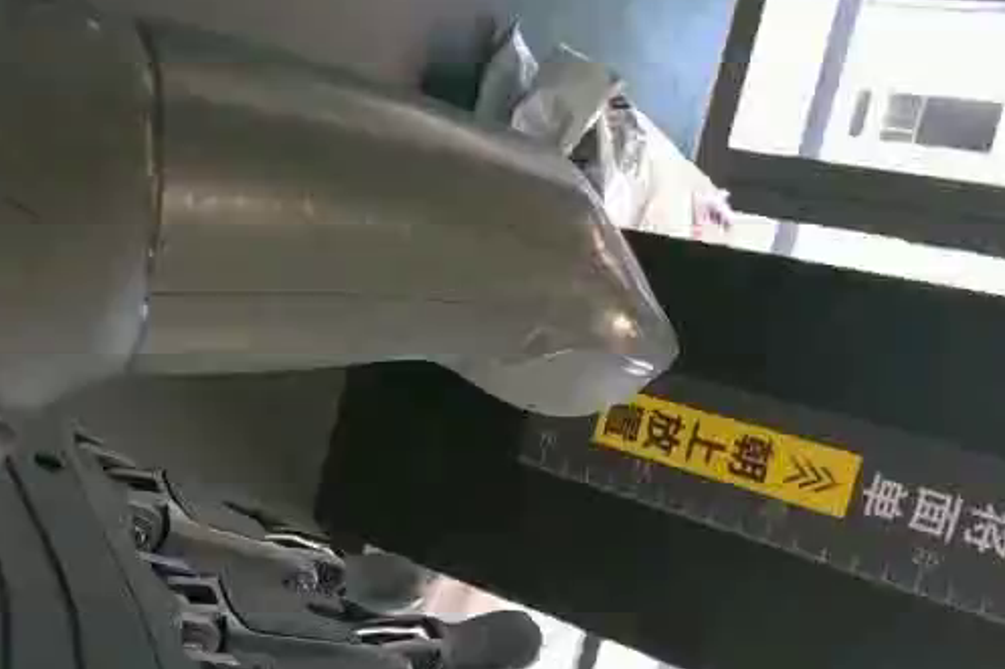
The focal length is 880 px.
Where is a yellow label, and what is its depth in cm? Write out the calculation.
Pixel: (728, 449)
Opposite edges: (719, 482), (737, 419)
Size in pixels = sqrt((737 - 719)^2 + (482 - 419)^2) = 66 px
Physical size: about 2.3 cm
Depth = focal length * physical size / size in pixels = 880 * 2.3 / 66 = 30.7 cm
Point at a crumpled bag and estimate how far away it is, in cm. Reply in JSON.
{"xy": [585, 104], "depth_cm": 42.5}
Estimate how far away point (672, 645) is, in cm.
32.4
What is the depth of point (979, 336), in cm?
27.6
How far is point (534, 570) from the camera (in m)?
0.36
